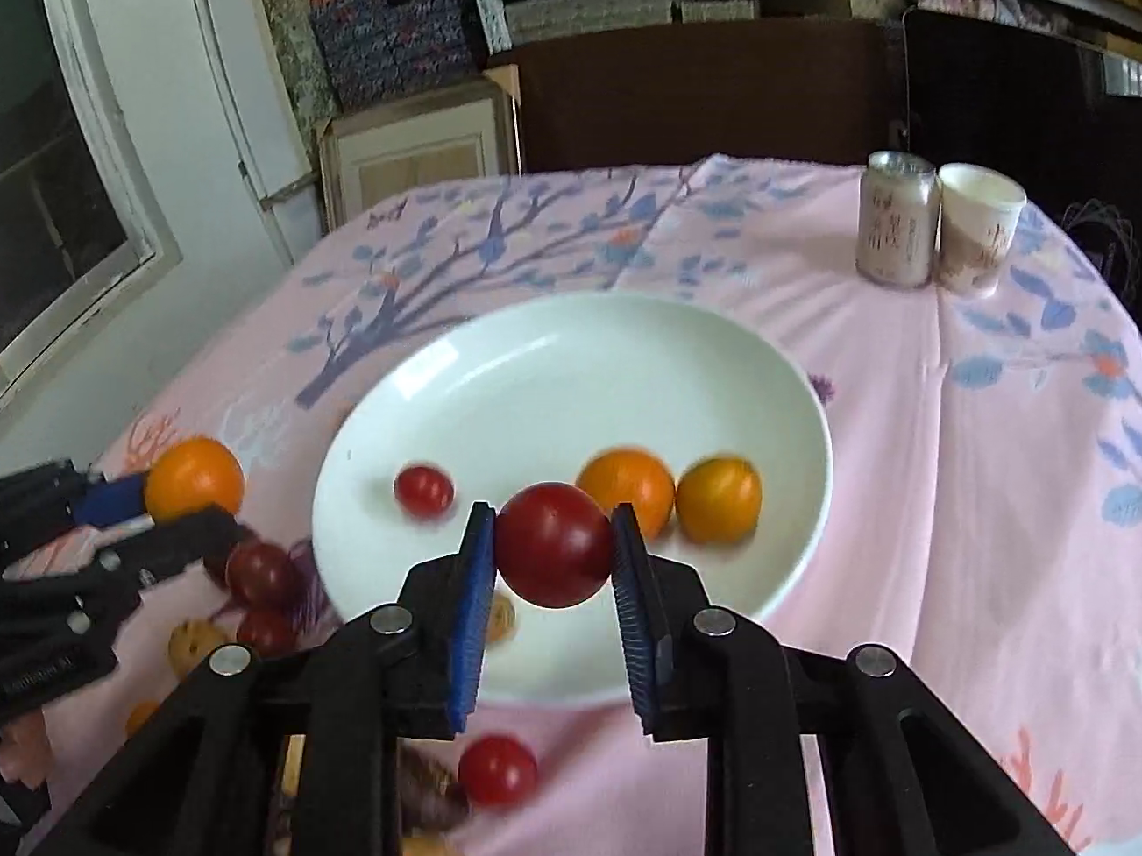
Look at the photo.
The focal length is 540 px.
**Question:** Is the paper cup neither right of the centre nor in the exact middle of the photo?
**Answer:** no

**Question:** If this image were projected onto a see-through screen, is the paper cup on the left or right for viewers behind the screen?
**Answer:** left

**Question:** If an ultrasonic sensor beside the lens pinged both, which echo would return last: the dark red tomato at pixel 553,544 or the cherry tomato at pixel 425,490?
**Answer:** the cherry tomato

